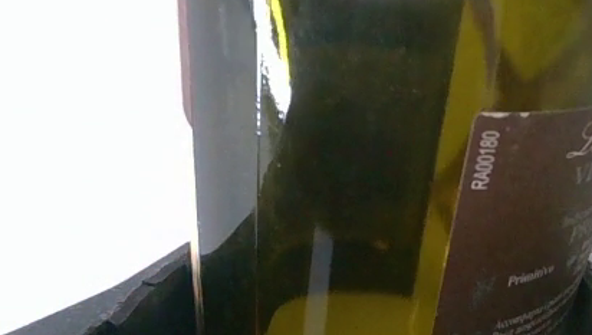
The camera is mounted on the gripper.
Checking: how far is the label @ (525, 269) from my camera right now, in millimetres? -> 84 millimetres
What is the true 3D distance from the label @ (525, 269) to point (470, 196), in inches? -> 0.7 inches
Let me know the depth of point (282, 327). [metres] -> 0.092 metres
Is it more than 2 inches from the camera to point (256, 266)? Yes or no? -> yes
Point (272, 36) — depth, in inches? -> 2.9 inches
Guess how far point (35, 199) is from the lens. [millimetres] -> 556 millimetres
